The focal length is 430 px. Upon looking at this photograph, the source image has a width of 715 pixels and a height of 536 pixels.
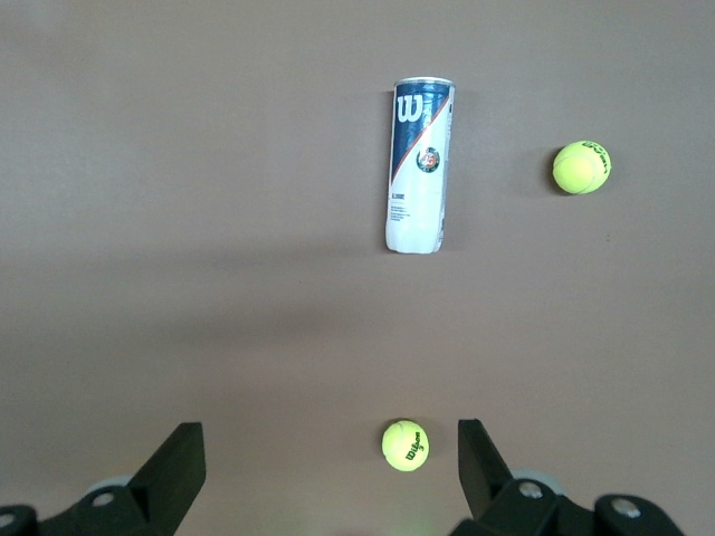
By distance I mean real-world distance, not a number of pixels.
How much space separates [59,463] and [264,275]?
0.462 metres

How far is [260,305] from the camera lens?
2.079 ft

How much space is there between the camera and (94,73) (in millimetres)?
576

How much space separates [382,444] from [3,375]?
590 millimetres

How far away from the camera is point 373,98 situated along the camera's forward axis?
0.578m

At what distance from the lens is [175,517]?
0.127 metres

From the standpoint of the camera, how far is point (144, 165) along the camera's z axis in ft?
1.963

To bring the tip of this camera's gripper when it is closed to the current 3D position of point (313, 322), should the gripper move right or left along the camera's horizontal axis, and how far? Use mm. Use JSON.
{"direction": "left", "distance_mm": 58}

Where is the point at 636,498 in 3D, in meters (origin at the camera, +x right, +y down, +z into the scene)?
(0.064, 0.053, 0.099)

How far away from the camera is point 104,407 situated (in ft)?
2.189

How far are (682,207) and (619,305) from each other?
15.9 cm

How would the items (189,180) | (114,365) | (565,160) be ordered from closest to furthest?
(565,160) < (189,180) < (114,365)

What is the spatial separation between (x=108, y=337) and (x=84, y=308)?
0.182 ft

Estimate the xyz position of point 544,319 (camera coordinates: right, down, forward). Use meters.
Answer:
(0.270, 0.074, 0.631)

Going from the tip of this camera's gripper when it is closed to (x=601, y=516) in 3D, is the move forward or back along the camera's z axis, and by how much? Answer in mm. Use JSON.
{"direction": "back", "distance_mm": 67}

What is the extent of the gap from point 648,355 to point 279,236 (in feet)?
1.876

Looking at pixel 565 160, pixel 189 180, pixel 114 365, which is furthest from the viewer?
pixel 114 365

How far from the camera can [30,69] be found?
576mm

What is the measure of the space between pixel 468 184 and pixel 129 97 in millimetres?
478

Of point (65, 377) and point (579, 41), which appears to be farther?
point (65, 377)

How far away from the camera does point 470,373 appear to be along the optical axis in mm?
648

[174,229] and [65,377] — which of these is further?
[65,377]

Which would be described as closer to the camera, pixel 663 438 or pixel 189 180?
pixel 189 180

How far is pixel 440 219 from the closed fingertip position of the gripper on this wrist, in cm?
42.3

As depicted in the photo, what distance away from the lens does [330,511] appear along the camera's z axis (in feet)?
2.286

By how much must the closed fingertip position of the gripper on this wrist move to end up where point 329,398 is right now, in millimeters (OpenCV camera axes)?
(-37, 136, 496)

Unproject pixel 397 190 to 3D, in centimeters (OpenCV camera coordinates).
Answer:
(4.6, -9.9, 53.9)
